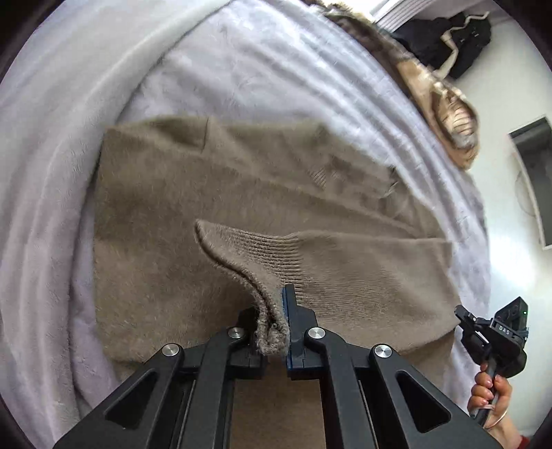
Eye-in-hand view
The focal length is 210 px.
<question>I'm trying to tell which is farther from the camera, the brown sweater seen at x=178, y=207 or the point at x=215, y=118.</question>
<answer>the point at x=215, y=118</answer>
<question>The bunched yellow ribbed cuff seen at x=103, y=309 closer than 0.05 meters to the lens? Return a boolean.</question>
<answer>bunched yellow ribbed cuff not found</answer>
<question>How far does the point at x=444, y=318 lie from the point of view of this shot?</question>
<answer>0.210 meters</answer>
